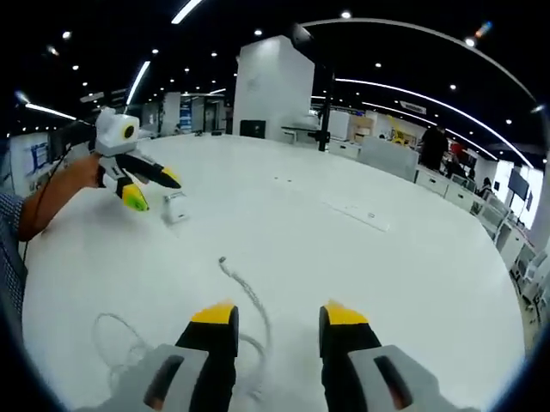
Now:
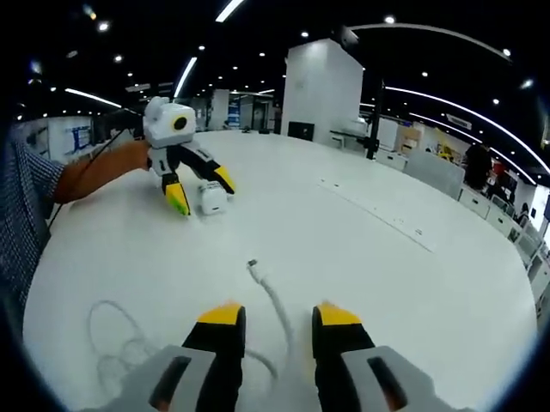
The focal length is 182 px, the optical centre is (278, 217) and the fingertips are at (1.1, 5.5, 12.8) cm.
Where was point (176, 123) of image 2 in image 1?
[126, 131]
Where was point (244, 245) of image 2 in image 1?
[211, 245]
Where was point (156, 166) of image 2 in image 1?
[110, 172]
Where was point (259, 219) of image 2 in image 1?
[222, 220]
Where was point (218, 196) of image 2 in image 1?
[182, 203]
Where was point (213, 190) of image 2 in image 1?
[177, 198]
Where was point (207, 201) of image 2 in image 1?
[173, 210]
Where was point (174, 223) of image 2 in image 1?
[144, 234]
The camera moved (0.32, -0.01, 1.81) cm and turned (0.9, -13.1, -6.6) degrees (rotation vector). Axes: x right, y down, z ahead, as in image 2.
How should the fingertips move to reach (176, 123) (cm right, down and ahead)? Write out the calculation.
Same point in image 1: (126, 131)
Lens distortion: too large to triangulate
Depth: about 21.3 cm
Right of the camera: about -15.1 cm
Down from the camera: about -14.0 cm
Offset = (right, down, depth) - fingertips = (-15.1, -14.0, 21.3) - (1.1, 5.5, 12.8) = (-16.2, -19.5, 8.5) cm
Between the fingers? no
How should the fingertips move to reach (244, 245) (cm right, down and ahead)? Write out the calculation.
Same point in image 1: (211, 245)
Lens distortion: small
With the camera's turn undone = (211, 245) rotated by (-0.9, 13.1, 6.6) degrees = (252, 241)
Shift in x = 252 - 244 = 8 px, too small to triangulate
Depth: about 18.9 cm
Right of the camera = (x - centre x) * depth / focal length = (244 - 278) * 18.9 / 182 = -3.5 cm
Down from the camera = (y - centre y) * depth / focal length = (245 - 217) * 18.9 / 182 = 2.9 cm
Offset = (right, down, depth) - fingertips = (-3.5, 2.9, 18.9) - (1.1, 5.5, 12.8) = (-4.6, -2.6, 6.1) cm
Between the fingers? no
